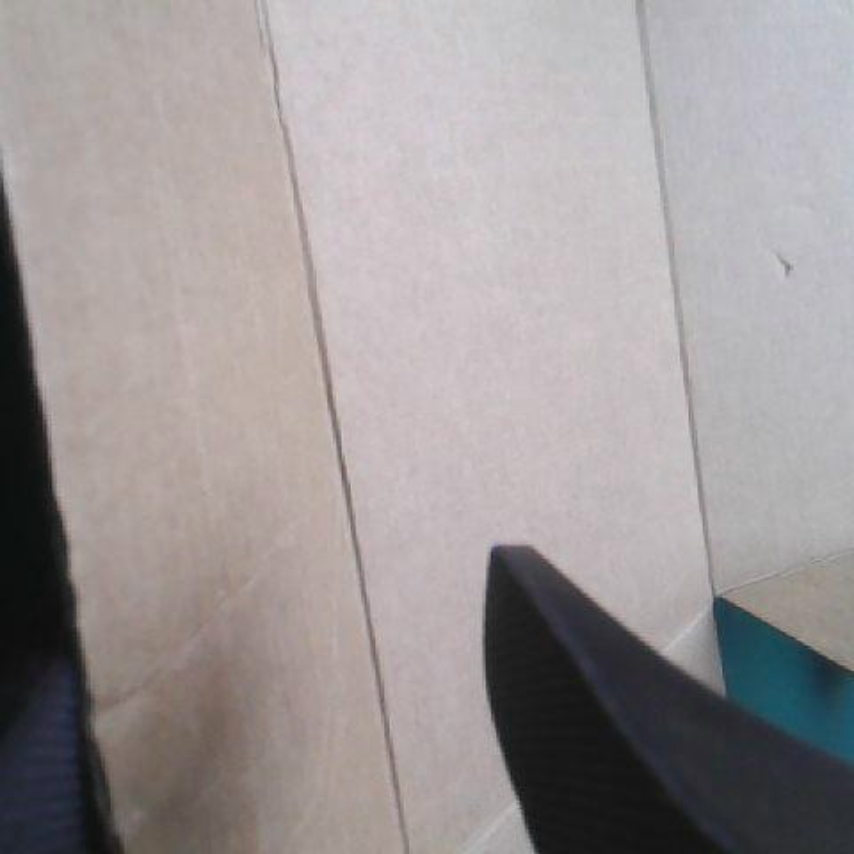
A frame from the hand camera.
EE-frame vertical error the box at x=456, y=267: 2 centimeters up
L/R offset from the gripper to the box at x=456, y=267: 4 centimeters to the right
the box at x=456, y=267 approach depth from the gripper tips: 12 centimeters
